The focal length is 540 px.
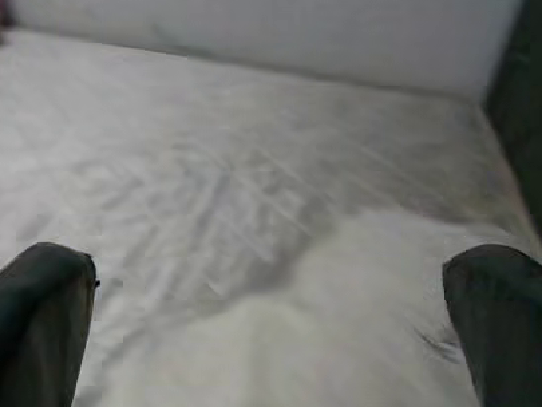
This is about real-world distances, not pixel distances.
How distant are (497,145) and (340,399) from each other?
35.19 inches

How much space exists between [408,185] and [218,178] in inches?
12.86

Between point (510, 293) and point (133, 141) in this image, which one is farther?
point (133, 141)

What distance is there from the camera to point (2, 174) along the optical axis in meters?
0.847

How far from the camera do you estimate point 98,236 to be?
74.2 cm

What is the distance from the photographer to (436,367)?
39.3cm

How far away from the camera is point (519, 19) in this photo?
1175 millimetres

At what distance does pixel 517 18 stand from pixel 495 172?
0.373m

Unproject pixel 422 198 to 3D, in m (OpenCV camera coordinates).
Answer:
(0.248, -0.006, 0.928)

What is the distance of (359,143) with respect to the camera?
3.525ft

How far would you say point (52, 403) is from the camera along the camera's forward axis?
78 millimetres

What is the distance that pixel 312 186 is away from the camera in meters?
0.923

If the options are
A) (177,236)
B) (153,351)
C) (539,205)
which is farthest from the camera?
(539,205)

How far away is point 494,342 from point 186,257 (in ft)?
2.151

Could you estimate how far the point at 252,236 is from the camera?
2.582 ft

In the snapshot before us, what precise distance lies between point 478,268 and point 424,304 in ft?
1.206

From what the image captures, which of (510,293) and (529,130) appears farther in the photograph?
(529,130)

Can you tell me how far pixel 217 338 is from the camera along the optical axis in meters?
0.418

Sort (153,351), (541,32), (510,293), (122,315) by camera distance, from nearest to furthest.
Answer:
(510,293) < (153,351) < (122,315) < (541,32)

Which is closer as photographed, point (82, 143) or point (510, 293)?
point (510, 293)

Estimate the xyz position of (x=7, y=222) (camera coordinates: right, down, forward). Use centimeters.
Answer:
(-36.9, 2.7, 74.1)

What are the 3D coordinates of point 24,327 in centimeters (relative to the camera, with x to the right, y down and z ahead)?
(-3.2, 1.6, 6.8)

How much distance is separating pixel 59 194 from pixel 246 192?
0.291 metres
